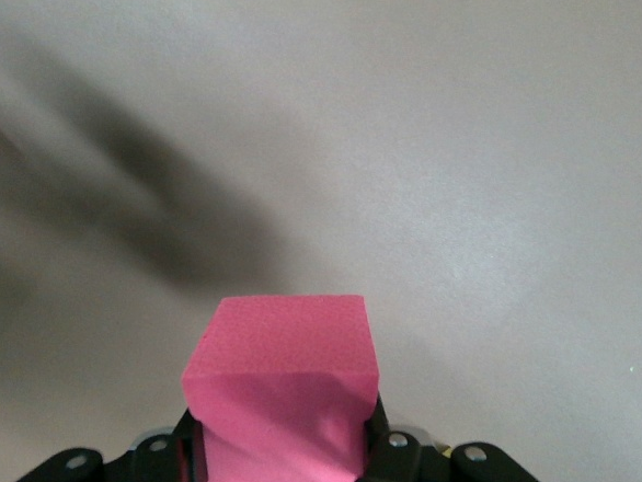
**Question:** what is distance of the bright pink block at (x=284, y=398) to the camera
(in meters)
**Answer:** That's 0.12 meters.

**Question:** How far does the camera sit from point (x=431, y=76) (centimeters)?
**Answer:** 27 centimeters or so.

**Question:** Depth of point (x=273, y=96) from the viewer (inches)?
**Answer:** Looks like 11 inches.

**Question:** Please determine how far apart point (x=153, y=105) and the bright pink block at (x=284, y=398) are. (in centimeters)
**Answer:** About 22 centimeters, straight-line.

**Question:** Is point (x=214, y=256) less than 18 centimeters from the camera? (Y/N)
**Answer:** N

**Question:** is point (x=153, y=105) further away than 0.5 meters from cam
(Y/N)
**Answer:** N

